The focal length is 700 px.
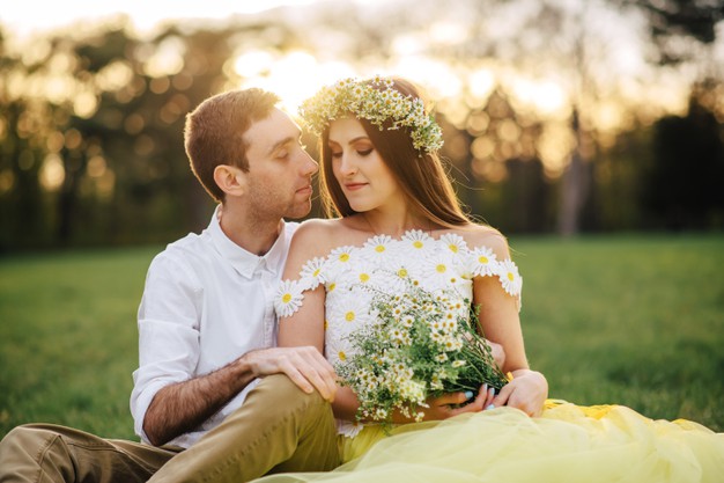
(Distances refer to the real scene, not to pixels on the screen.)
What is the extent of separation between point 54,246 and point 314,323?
36.7m

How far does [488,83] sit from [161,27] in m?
16.3

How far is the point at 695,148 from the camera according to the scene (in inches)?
1314

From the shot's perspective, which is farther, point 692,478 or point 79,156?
point 79,156

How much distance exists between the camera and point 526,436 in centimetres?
276

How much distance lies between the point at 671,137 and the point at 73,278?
92.6 ft

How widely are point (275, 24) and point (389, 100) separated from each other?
32636mm

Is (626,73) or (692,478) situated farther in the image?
(626,73)

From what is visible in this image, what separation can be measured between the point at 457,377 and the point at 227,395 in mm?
1011

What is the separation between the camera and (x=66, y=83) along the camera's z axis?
118 ft

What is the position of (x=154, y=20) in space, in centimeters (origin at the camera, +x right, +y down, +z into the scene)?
(-1019, -1085, 3441)

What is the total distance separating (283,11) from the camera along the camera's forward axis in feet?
113

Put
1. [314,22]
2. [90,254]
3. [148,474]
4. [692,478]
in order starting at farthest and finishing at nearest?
1. [314,22]
2. [90,254]
3. [148,474]
4. [692,478]

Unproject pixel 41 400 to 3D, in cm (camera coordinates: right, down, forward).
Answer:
(-267, 132, 582)

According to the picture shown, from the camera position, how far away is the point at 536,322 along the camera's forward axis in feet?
30.1

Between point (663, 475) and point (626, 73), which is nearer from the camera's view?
point (663, 475)

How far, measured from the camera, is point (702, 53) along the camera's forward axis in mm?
27656

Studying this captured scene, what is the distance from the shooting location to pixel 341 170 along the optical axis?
3.67 meters

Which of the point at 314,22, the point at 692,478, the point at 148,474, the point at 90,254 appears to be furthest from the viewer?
the point at 314,22

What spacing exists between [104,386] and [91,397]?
0.48m

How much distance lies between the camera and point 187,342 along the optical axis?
331 centimetres

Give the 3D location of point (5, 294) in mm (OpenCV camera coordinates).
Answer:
(-7289, 1087, 14312)

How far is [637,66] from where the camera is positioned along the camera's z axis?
2884cm
